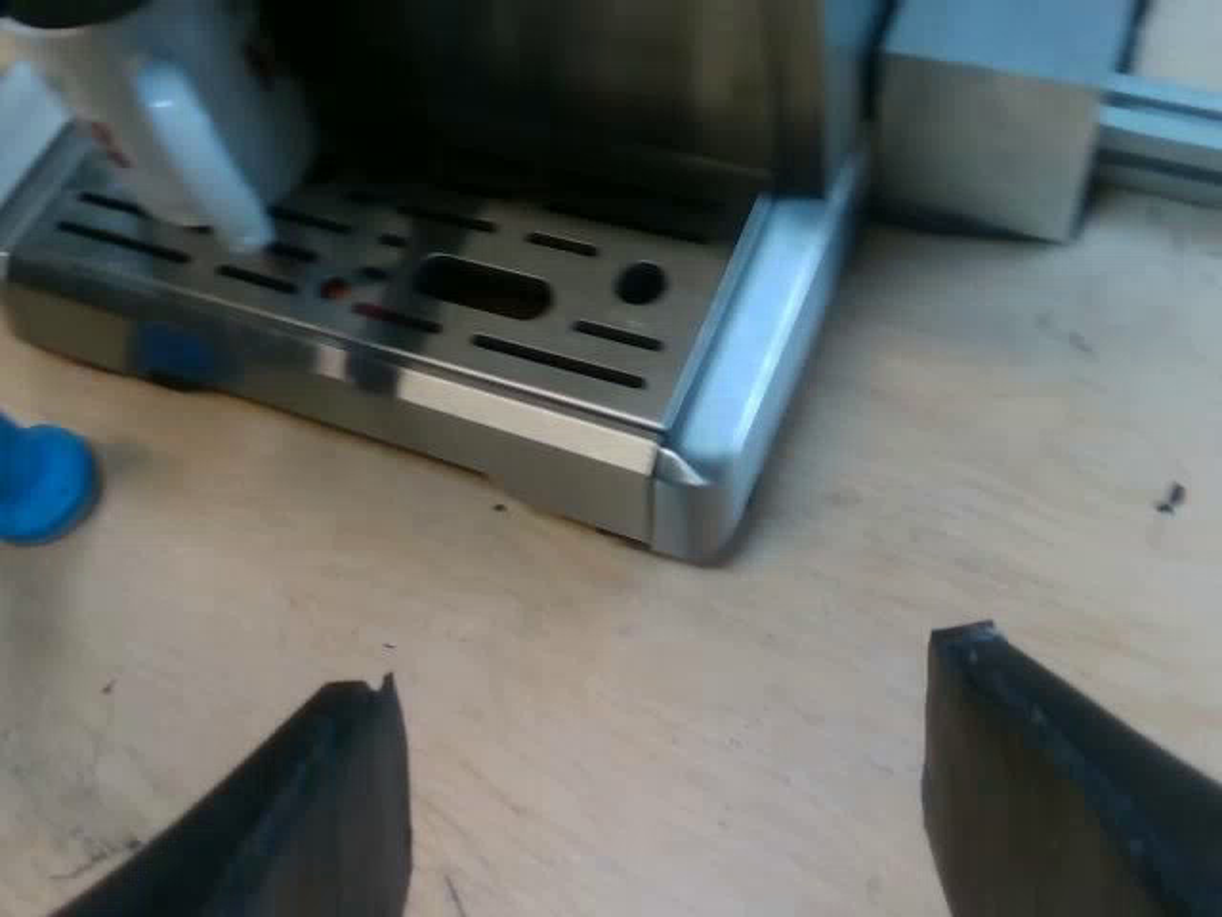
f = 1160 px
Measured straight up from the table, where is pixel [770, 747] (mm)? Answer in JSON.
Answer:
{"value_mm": 0}
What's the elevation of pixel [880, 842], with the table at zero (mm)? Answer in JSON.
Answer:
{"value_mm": 0}
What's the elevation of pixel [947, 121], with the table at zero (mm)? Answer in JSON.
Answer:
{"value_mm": 56}
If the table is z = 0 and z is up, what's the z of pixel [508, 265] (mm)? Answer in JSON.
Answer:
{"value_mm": 57}
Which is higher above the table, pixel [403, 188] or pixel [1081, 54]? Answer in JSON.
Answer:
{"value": "pixel [1081, 54]"}
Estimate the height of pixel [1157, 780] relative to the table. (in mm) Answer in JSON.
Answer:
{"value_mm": 291}
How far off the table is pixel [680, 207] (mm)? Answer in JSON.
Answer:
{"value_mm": 58}
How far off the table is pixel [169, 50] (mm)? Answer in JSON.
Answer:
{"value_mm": 137}
